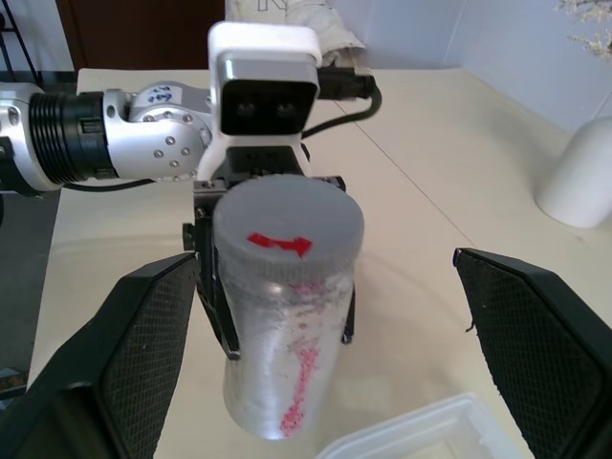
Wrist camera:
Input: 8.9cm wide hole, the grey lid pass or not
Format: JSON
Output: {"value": true}
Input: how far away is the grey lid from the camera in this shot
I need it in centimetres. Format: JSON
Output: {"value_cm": 10.2}
